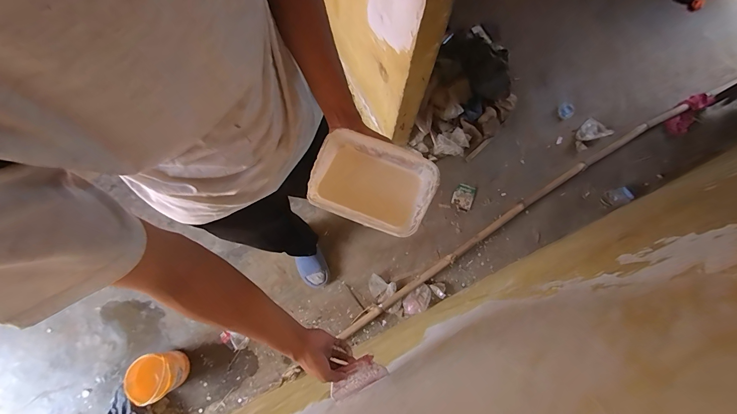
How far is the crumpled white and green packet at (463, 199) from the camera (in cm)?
150.2
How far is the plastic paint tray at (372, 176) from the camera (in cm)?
46.5
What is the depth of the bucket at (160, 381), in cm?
115.7
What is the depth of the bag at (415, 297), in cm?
133.9
